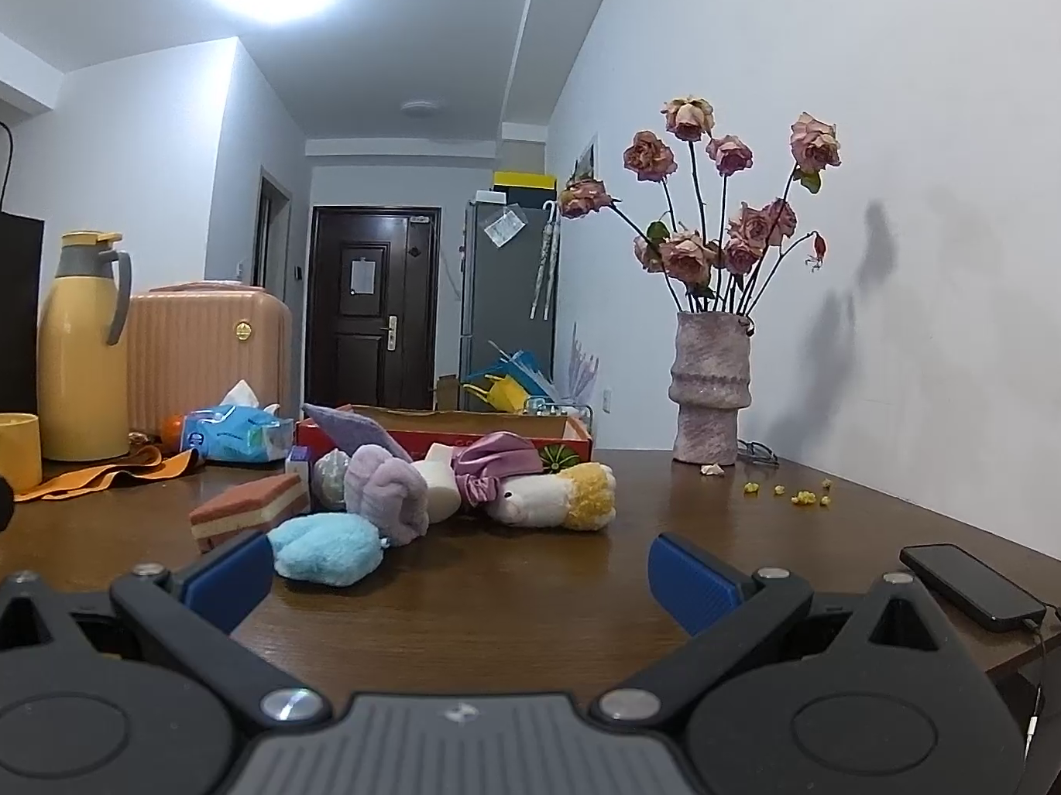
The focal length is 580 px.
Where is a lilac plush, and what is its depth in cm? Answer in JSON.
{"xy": [389, 492], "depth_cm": 40.9}
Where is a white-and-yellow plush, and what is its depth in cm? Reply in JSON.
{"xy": [560, 498], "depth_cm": 50.7}
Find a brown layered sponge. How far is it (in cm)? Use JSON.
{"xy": [250, 509], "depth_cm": 40.3}
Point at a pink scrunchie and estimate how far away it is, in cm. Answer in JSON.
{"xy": [498, 465], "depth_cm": 53.0}
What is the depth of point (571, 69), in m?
2.90
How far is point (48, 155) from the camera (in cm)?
273.9
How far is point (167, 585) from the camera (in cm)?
9.0
